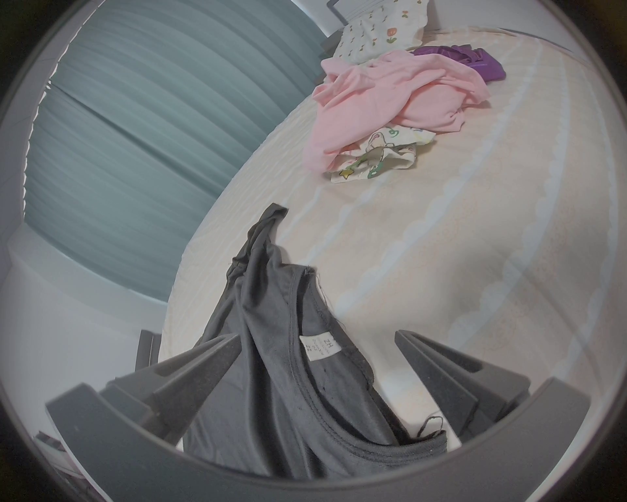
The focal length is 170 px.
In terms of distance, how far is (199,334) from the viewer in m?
0.330

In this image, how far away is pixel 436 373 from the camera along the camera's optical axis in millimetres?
51

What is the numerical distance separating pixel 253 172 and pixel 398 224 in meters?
0.649

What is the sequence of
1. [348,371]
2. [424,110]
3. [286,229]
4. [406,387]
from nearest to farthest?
[406,387]
[348,371]
[424,110]
[286,229]

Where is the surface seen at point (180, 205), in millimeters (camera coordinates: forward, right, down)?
(1235, -1168, -400)

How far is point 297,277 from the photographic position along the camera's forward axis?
0.179 m

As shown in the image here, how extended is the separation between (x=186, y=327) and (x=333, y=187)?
55.5 centimetres

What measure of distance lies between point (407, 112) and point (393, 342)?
233 mm

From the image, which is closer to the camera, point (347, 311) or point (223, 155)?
point (347, 311)

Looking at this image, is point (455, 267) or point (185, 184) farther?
point (185, 184)

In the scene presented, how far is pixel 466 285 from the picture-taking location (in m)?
0.089

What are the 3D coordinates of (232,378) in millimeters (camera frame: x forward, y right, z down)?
(186, -110, 176)

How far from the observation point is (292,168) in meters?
0.362

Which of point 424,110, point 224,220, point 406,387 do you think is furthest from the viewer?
point 224,220

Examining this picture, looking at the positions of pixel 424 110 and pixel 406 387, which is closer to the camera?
pixel 406 387

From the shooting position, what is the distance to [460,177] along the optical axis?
0.116 metres

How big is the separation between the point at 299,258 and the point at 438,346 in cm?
16.9

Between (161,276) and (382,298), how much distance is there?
240.2cm

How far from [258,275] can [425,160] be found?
0.247 m

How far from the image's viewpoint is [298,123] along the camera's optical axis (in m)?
0.559

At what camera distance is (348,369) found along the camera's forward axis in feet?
0.360

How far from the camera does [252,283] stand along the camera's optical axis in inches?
8.66

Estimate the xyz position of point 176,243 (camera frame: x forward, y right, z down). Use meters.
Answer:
(1.446, -1.401, -0.080)
